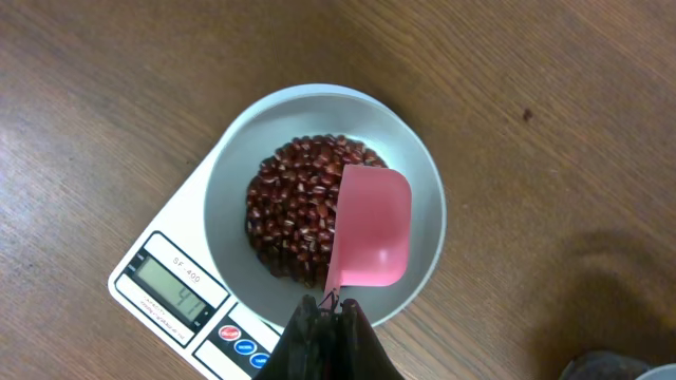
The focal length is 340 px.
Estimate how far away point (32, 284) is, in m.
0.253
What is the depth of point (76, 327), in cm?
25.3
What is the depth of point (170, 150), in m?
0.254
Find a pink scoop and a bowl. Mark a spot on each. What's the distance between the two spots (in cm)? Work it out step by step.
Pink scoop: pixel (370, 253), depth ≈ 11.6 cm
Bowl: pixel (311, 110), depth ≈ 18.2 cm
Gap across the image ≈ 6.8 cm
Depth gap = 18.2 - 11.6 = 6.6 cm
Total distance = sqrt(gap across the image^2 + depth gap^2) = sqrt(6.8^2 + 6.6^2) = 9.5 cm
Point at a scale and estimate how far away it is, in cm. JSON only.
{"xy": [167, 286], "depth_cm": 23.5}
